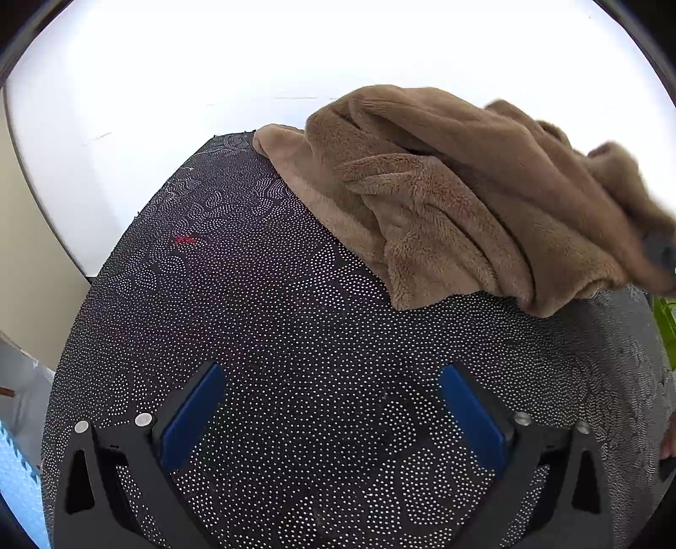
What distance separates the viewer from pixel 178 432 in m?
0.060

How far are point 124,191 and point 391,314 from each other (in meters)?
0.667

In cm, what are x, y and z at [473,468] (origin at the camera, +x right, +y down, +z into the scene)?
(7.1, 9.1, 9.2)

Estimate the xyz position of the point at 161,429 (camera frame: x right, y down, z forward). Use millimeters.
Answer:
(-50, 42, 55)

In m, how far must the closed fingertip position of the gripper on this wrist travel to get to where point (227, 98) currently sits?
0.457

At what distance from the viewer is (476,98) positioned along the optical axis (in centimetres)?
33.2

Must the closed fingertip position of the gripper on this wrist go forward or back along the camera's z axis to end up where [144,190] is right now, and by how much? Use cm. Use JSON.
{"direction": "forward", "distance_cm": 33.3}

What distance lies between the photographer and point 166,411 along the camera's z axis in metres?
0.063

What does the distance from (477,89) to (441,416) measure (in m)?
0.517

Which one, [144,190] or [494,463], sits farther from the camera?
[144,190]

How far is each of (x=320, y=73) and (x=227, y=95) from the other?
164 millimetres

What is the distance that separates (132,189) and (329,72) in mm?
504

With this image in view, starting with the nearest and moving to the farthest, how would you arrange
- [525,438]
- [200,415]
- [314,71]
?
[525,438]
[200,415]
[314,71]

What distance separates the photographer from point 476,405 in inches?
2.79

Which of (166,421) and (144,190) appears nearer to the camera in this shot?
(166,421)

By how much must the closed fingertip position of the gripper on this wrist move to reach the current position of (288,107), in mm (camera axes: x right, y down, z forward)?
(-77, -344, 238)

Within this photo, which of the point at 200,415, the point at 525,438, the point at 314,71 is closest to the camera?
the point at 525,438

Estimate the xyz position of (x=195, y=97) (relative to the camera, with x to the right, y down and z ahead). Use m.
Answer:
(-0.244, -0.337, 0.322)

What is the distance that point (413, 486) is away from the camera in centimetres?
9.1

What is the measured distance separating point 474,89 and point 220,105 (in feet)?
1.505

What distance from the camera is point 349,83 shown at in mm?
336

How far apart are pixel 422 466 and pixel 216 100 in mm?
539

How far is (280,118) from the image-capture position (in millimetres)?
383

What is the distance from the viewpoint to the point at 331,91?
347mm

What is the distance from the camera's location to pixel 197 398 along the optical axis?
0.077 meters

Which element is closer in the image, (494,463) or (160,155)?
(494,463)

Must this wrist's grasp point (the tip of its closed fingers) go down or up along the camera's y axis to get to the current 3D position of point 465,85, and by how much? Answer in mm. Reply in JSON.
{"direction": "up", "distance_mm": 395}
